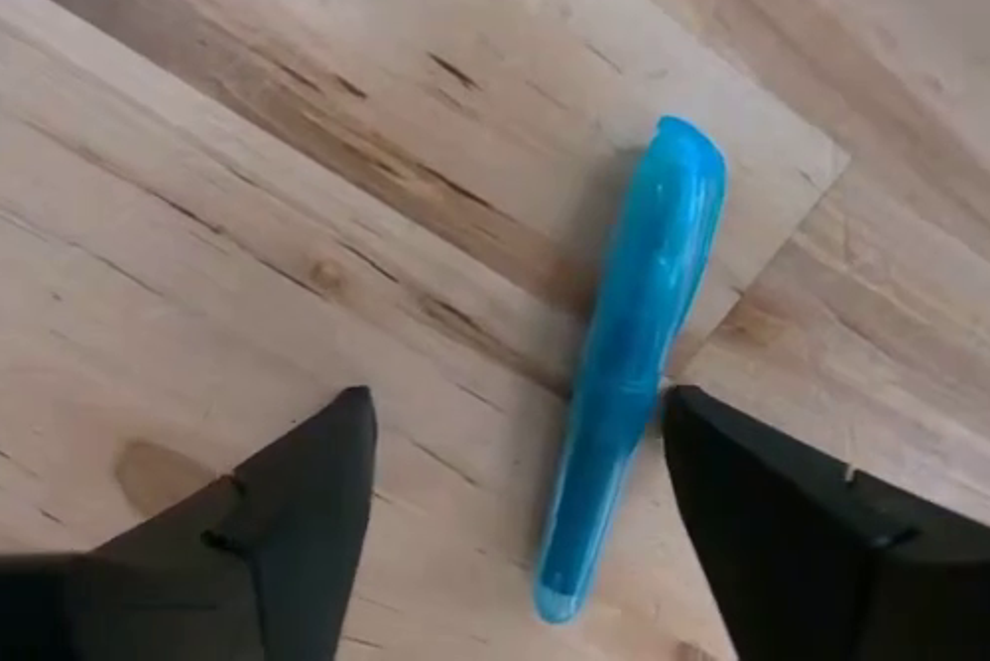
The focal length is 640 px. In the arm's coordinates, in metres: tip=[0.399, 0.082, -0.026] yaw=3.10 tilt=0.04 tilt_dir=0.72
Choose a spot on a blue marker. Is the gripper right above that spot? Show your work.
Blue marker: at (663, 235)
Spot straight below the gripper: (529, 410)
Gap right in the image ≈ 0.011 m
Gap up in the image ≈ 0.038 m
Image right, in the arm's axes = (cos(yaw), sin(yaw)) = (cos(3.10), sin(3.10)) = (-0.999, 0.042)
Image up, in the arm's axes = (-sin(yaw), cos(yaw)) = (-0.042, -0.999)
Move = gap right × image right + gap up × image up = 0.011 × (-0.999, 0.042) + 0.038 × (-0.042, -0.999) = (-0.013, -0.037) m
Goal = tip + move = (0.399, 0.082) + (-0.013, -0.037) = (0.386, 0.045) m
Length of the move = √((-0.013)² + (-0.037)²) = 0.039 m
Lined up (within 0.02 m)? 0.039 ≥ 0.02, so no
